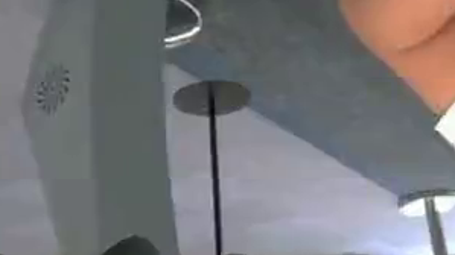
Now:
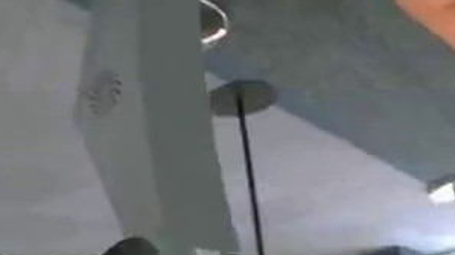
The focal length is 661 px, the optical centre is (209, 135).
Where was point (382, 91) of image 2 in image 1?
[359, 102]
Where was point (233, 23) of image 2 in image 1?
[207, 21]
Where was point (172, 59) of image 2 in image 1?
[129, 60]
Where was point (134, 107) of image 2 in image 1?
[81, 109]
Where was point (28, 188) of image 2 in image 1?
out of view
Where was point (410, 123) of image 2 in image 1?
[385, 136]
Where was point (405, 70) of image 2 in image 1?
[383, 83]
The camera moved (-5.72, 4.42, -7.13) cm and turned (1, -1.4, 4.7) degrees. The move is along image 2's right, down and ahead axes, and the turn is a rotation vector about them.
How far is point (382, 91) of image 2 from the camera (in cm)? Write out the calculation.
In image 1: (359, 102)
Lens distortion: small
Corrected for the turn = (359, 102) rotated by (-1, 1.4, -4.7) degrees = (373, 100)
Disparity in x = 373 - 382 = -9 px, too small to triangulate
Estimated depth ~ 262.7 cm
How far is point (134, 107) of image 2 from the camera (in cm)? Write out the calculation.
In image 1: (81, 109)
Lens distortion: small
Corrected for the turn = (81, 109) rotated by (-1, 1.4, -4.7) degrees = (96, 130)
Disparity in x = 96 - 134 = -38 px
Pixels from centre = 96 - 209 = -113 px
Depth = (focal length * move right - pixels from centre * move ahead) / disparity = (661 * (-5.72) - (-113) * (-7.13)) / (-38) = (-3780.92 - 805.69) / (-38) = -4586.61 / (-38) = 120.7 cm
